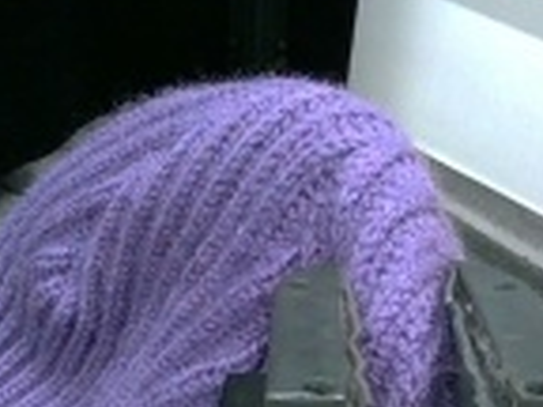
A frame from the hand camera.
(1) How far off is point (54, 5) from point (386, 276) in inches? Roughly is fine. Return JSON.
Solution: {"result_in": 60}
(2) Determine whether point (73, 231) is located at a distance greater than 20 in from the camera. Return JSON.
Solution: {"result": false}
(3) camera to point (39, 145) distance pls
Give it in inches. Roughly is fine. Return JSON.
Solution: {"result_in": 66}
(4) camera to point (205, 224) distance pls
Give it in inches. Roughly is fine. Return JSON.
Solution: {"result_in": 5}
(5) Tell me the distance from the viewpoint to point (303, 224). Give it in inches. Roughly is fine. Return JSON.
Solution: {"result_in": 5}
(6) How far is point (386, 276) from where the picture was taken in inches? Roughly is fine. Return JSON.
Solution: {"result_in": 4}
(7) Say how far point (303, 224) is from point (39, 145). Give it in inches. Roughly is fine. Return JSON.
Solution: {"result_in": 64}
(8) Of point (54, 5) and point (186, 325), which is a longer way from the camera? Return JSON.
Solution: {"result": "point (54, 5)"}
